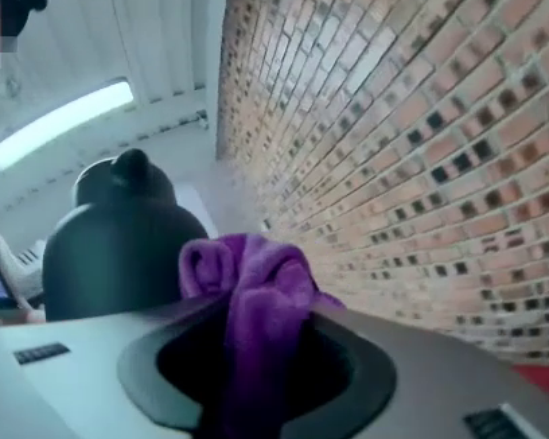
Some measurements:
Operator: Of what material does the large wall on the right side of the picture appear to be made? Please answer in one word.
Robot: Brick
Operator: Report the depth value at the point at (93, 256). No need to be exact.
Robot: Close to 9 centimetres.
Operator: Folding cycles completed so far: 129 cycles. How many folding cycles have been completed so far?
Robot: A total of 129 folding cycles have been completed so far.
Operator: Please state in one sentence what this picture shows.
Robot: The picture shows a purple cloth in the foreground, with a dark rounded object behind it, a brick wall to the right, and a white ceiling with a lit fixture at the upper left.
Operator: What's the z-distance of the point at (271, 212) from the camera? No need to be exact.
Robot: About 168 centimetres from the camera.
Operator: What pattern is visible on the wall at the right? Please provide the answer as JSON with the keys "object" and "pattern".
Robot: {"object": "wall", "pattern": "rows of reddish bricks with scattered dark ones"}
